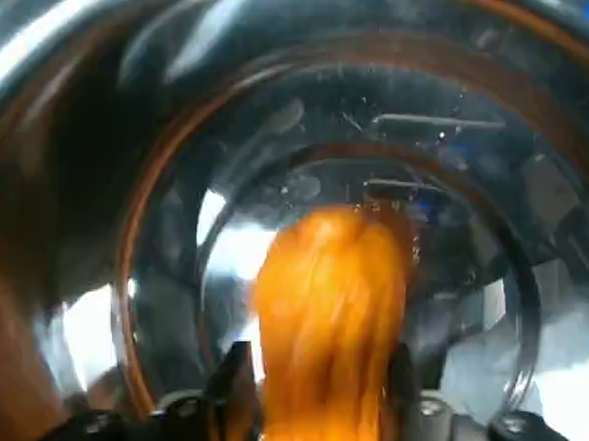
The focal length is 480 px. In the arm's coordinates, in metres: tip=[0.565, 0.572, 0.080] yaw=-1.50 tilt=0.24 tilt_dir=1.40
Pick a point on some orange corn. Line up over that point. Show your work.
Orange corn: at (321, 304)
Where the gripper would land: (321, 362)
Offset right in the image ≈ 0.008 m
Offset up in the image ≈ 0.027 m
Image right, in the arm's axes = (cos(yaw), sin(yaw)) = (cos(-1.50), sin(-1.50)) = (0.071, -0.997)
Image up, in the arm's axes = (-sin(yaw), cos(yaw)) = (0.997, 0.071)
Move = offset right * image right + offset up * image up = 0.008 * (0.071, -0.997) + 0.027 * (0.997, 0.071) = (0.027, -0.006) m
Goal = tip + move = (0.565, 0.572) + (0.027, -0.006) = (0.592, 0.566) m
Length of the move = sqrt(0.027^2 + (-0.006)^2) = 0.028 m
Already lined up (within 0.02 m)? 0.028 >= 0.02, so no
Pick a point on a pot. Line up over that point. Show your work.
Pot: at (546, 81)
Where the gripper would land: (321, 362)
Offset right in the image ≈ 0.073 m
Offset up in the image ≈ 0.094 m
Image right, in the arm's axes = (cos(yaw), sin(yaw)) = (cos(-1.50), sin(-1.50)) = (0.071, -0.997)
Image up, in the arm's axes = (-sin(yaw), cos(yaw)) = (0.997, 0.071)
Move = offset right * image right + offset up * image up = 0.073 * (0.071, -0.997) + 0.094 * (0.997, 0.071) = (0.099, -0.066) m
Goal = tip + move = (0.565, 0.572) + (0.099, -0.066) = (0.664, 0.506) m
Length of the move = sqrt(0.099^2 + (-0.066)^2) = 0.119 m
Already lined up (within 0.02 m)? 0.119 >= 0.02, so no
